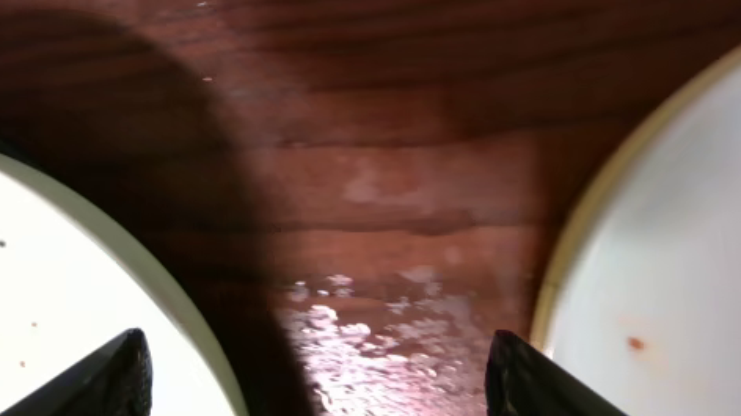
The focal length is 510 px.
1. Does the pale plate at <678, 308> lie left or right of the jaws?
right
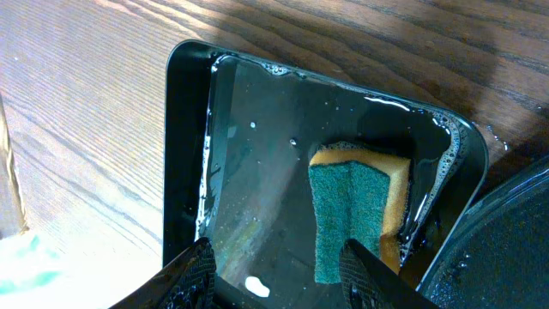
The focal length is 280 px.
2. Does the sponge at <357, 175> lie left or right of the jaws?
right
